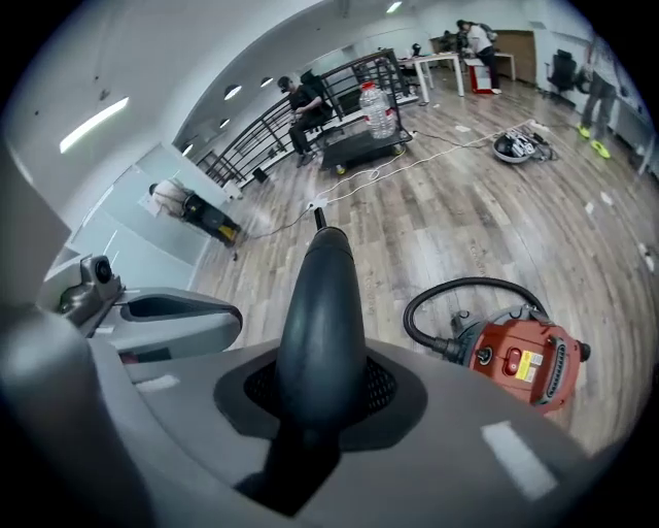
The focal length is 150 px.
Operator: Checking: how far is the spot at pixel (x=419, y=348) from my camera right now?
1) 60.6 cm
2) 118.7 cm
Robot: 1) 60.6 cm
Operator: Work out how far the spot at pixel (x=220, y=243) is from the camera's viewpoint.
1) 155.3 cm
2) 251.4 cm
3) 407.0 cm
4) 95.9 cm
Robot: 2) 251.4 cm
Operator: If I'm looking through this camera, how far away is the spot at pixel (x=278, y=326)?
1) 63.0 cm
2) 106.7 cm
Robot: 2) 106.7 cm
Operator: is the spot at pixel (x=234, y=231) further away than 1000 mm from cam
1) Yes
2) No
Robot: 1) Yes
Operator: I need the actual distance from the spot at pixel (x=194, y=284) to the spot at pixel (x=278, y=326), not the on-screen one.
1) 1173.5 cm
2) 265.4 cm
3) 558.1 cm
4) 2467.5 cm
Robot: 2) 265.4 cm
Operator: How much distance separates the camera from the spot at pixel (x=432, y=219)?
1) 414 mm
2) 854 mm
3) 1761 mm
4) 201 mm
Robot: 2) 854 mm
